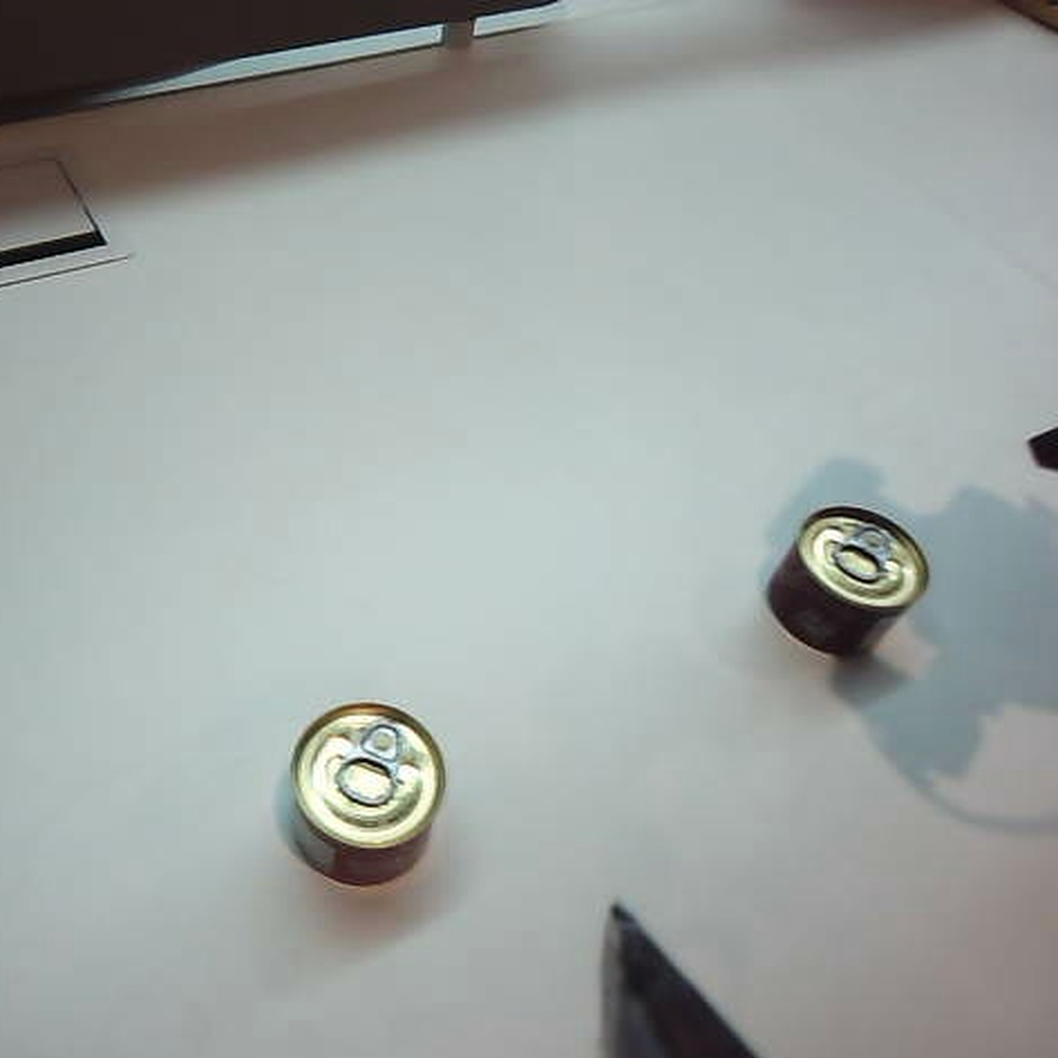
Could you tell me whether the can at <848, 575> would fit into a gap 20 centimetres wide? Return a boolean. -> True
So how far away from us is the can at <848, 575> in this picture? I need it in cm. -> Approximately 42.5 centimetres.
